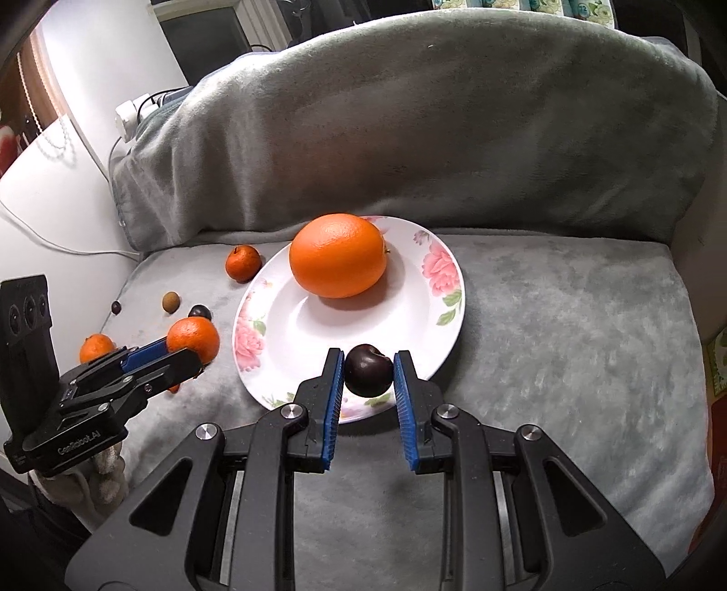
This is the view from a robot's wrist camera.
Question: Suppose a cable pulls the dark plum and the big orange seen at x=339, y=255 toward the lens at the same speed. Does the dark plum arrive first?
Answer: yes

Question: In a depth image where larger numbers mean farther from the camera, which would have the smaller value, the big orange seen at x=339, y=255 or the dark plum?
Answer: the dark plum

